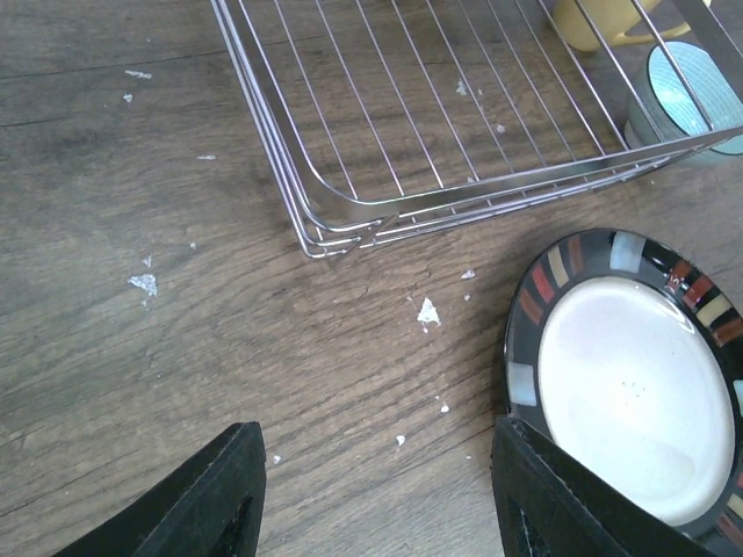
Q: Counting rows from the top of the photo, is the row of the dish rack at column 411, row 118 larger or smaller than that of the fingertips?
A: smaller
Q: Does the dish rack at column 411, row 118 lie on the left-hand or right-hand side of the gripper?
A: right
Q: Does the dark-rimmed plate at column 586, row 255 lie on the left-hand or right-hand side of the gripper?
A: right
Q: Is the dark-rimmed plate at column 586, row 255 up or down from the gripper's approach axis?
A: down
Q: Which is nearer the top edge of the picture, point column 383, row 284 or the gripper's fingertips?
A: point column 383, row 284
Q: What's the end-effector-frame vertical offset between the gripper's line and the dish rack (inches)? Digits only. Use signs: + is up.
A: 1.6
